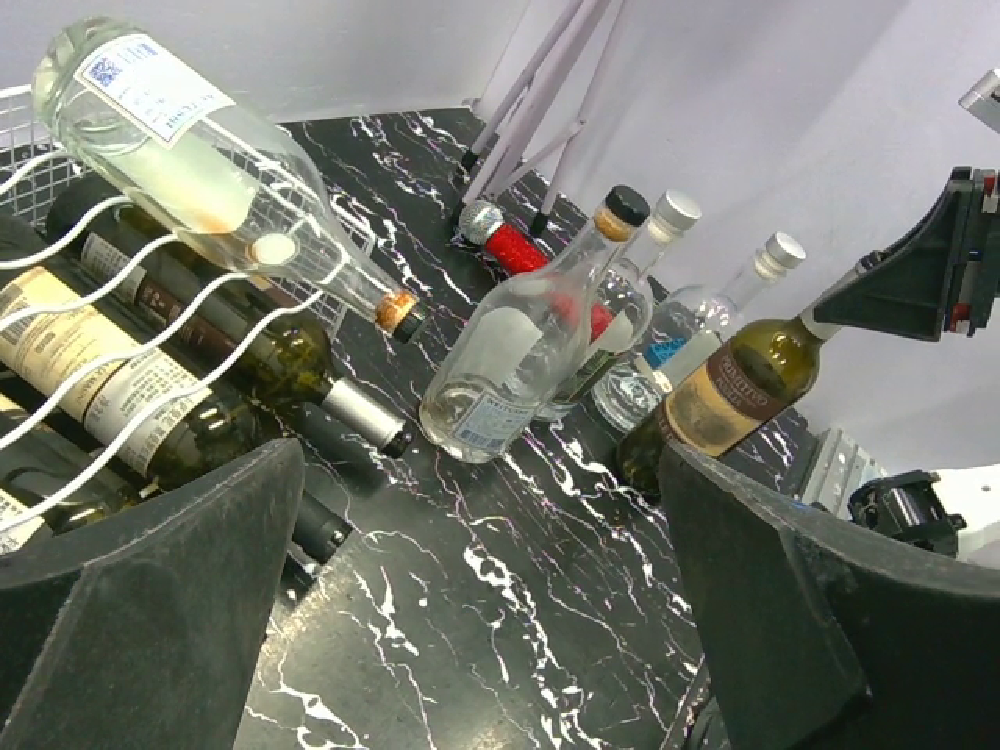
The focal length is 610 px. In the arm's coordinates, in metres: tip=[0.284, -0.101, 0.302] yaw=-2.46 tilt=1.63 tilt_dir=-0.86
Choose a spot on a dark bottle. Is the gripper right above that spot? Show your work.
Dark bottle: at (286, 367)
Where the gripper would land: (254, 736)
Offset right in the image ≈ -0.045 m, after correcting for the viewing angle (in raw pixels, the point is right of the landing spot)
Offset up in the image ≈ 0.201 m
Image right, in the arm's axes = (cos(yaw), sin(yaw)) = (cos(-2.46), sin(-2.46)) = (-0.777, -0.630)
Image up, in the arm's axes = (-sin(yaw), cos(yaw)) = (0.630, -0.777)
Move = offset right × image right + offset up × image up = -0.045 × (-0.777, -0.630) + 0.201 × (0.630, -0.777) = (0.162, -0.128) m
Target = tip + move = (0.284, -0.101) + (0.162, -0.128) = (0.446, -0.229) m
Distance to move = √(0.162² + (-0.128)²) = 0.206 m
Lined up (within 0.02 m)? 0.206 ≥ 0.02, so no
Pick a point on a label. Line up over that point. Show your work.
Label: at (130, 71)
Where the gripper would land: (254, 736)
Offset right in the image ≈ -0.173 m
Offset up in the image ≈ 0.259 m
Image right, in the arm's axes = (cos(yaw), sin(yaw)) = (cos(-2.46), sin(-2.46)) = (-0.777, -0.630)
Image up, in the arm's axes = (-sin(yaw), cos(yaw)) = (0.630, -0.777)
Move = offset right × image right + offset up × image up = -0.173 × (-0.777, -0.630) + 0.259 × (0.630, -0.777) = (0.298, -0.092) m
Target = tip + move = (0.284, -0.101) + (0.298, -0.092) = (0.582, -0.193) m
Distance to move = √(0.298² + (-0.092)²) = 0.312 m
Lined up already (within 0.02 m)? 0.312 ≥ 0.02, so no
